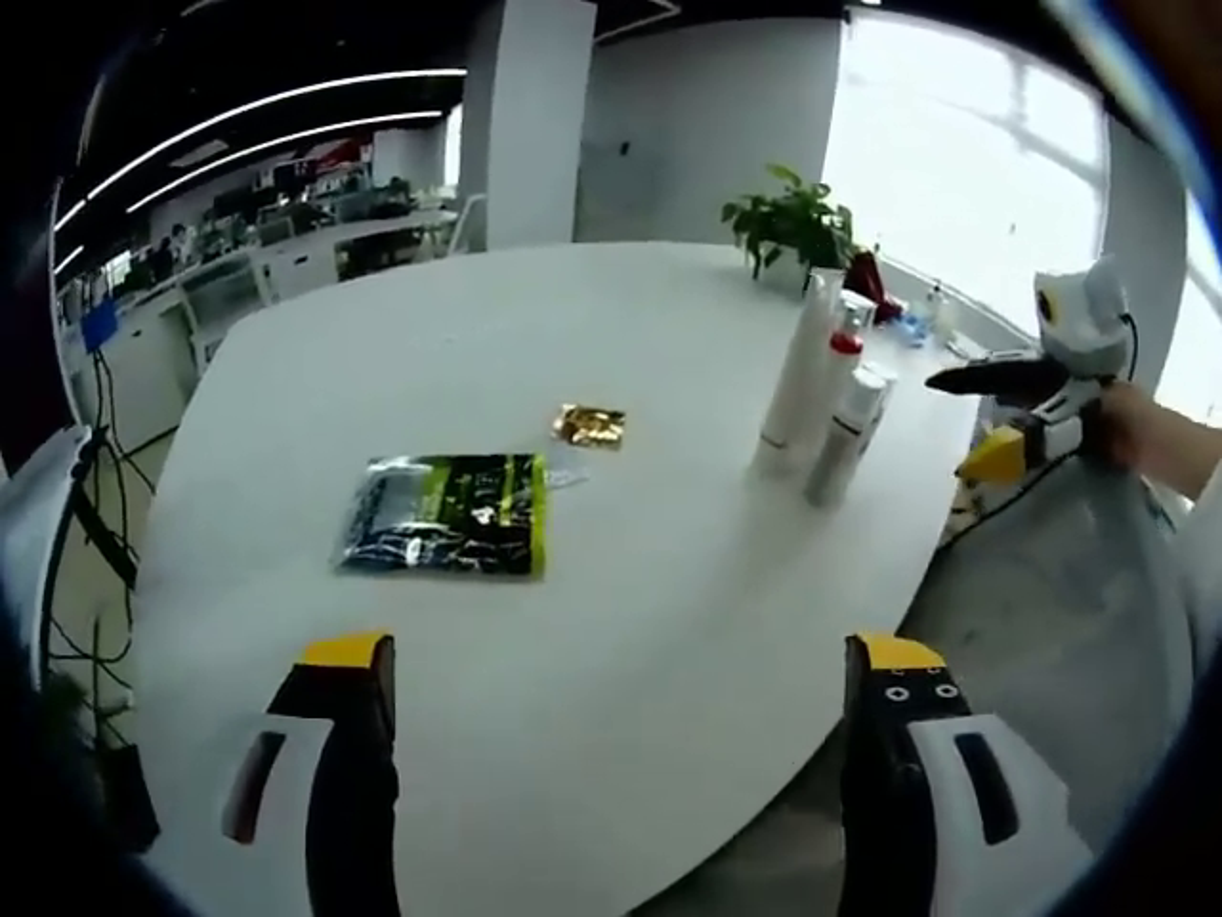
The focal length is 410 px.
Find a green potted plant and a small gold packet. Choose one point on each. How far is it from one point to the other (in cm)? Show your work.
Green potted plant: at (791, 234), depth ≈ 82.0 cm
Small gold packet: at (583, 425), depth ≈ 38.4 cm
Gap in the image plane ≈ 69.2 cm
Depth gap = 82.0 - 38.4 = 43.6 cm
Distance = sqrt(gap in the image plane^2 + depth gap^2) = sqrt(69.2^2 + 43.6^2) = 81.8 cm
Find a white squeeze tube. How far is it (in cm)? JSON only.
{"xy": [791, 419], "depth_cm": 31.9}
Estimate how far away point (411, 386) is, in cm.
41.2
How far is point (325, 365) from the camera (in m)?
0.442
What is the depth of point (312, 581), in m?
0.213
